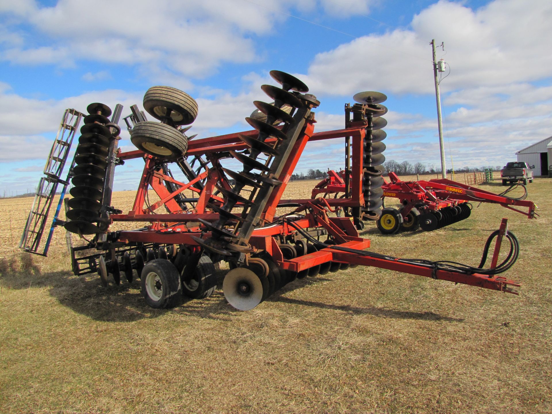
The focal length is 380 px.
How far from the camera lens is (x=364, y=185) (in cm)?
595

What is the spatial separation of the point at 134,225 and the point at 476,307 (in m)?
12.2

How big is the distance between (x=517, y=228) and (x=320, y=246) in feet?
23.7

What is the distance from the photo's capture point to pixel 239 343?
3.81m

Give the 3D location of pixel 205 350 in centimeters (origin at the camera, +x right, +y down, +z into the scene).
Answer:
(-69, 140, 369)

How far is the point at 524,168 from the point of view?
31125mm

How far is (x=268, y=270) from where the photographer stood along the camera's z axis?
443 centimetres

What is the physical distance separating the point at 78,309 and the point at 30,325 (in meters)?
0.62

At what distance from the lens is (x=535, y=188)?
84.3 feet

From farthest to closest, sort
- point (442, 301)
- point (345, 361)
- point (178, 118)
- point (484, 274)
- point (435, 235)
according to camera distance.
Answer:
1. point (435, 235)
2. point (178, 118)
3. point (442, 301)
4. point (484, 274)
5. point (345, 361)

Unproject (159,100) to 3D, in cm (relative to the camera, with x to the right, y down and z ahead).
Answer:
(-161, -147, 525)

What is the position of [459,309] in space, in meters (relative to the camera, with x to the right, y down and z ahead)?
(2.11, 1.18, 4.35)

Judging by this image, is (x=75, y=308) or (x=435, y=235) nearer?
(x=75, y=308)

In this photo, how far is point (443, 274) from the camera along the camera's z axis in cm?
393

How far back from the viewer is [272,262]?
462 centimetres

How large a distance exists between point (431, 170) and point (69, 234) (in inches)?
2771

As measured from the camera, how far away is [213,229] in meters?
4.16

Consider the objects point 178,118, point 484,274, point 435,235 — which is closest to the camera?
point 484,274

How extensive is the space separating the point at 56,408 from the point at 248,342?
1.69m

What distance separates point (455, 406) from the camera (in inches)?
102

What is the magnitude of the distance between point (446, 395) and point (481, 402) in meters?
0.22

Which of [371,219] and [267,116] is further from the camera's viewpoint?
[371,219]

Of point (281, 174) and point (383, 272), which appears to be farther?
point (383, 272)
